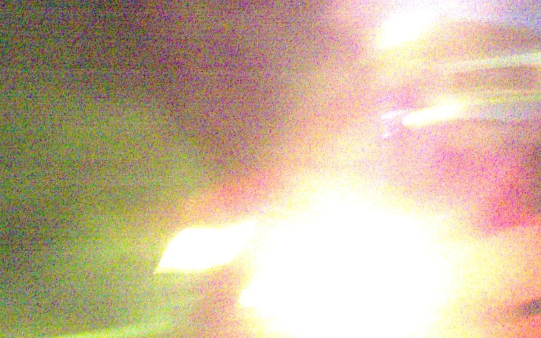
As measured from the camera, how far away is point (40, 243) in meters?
11.2

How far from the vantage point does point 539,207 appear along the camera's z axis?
150 inches

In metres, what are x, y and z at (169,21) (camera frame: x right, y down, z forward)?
(-3.24, -4.69, 22.10)

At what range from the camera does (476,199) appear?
12.7 ft

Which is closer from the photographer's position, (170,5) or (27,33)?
(27,33)

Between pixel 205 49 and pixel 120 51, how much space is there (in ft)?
9.00

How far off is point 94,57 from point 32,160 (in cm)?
502

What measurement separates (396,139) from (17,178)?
10.0 meters

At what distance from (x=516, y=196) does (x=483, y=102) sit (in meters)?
2.12

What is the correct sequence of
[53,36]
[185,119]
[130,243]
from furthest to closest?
[53,36]
[185,119]
[130,243]

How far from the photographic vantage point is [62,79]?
17.0 meters

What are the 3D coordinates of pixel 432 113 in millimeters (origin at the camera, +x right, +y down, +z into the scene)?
(1403, -458, 5451)

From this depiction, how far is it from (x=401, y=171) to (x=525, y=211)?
47.8 inches

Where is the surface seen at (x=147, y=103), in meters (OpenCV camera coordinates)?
(-3.09, -1.64, 17.50)

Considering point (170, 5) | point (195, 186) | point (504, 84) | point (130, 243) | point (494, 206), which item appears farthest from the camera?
point (170, 5)

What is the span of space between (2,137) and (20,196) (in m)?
1.67

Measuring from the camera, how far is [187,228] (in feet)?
35.7

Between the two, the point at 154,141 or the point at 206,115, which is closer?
the point at 154,141

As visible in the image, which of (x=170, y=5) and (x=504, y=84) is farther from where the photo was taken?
(x=170, y=5)

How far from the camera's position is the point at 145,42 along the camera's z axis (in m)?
20.0

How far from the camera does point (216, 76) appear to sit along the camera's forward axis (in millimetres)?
19581

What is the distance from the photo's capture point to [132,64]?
18.4 metres

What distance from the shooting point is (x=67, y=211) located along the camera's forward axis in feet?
42.6
